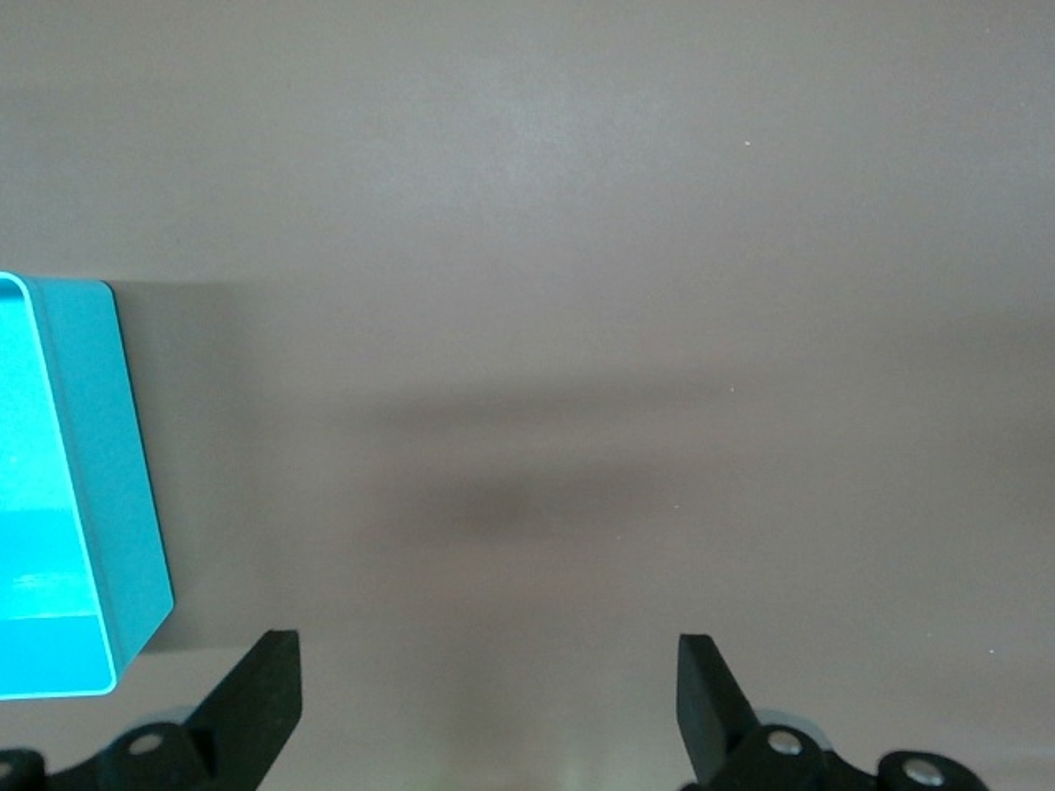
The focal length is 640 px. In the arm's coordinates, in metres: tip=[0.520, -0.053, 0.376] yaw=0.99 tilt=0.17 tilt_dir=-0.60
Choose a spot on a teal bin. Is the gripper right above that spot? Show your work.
Teal bin: at (86, 519)
Where the gripper would land: (521, 359)
Offset right in the image ≈ -0.317 m
Offset up in the image ≈ -0.093 m
Image right, in the arm's axes = (cos(yaw), sin(yaw)) = (cos(0.99), sin(0.99)) = (0.549, 0.836)
Image up, in the arm's axes = (-sin(yaw), cos(yaw)) = (-0.836, 0.549)
Move = offset right * image right + offset up * image up = -0.317 * (0.549, 0.836) + (-0.093) * (-0.836, 0.549) = (-0.096, -0.316) m
Target = tip + move = (0.520, -0.053) + (-0.096, -0.316) = (0.424, -0.369) m
Length of the move = sqrt((-0.096)^2 + (-0.316)^2) = 0.330 m
Lined up (within 0.02 m)? 0.330 >= 0.02, so no
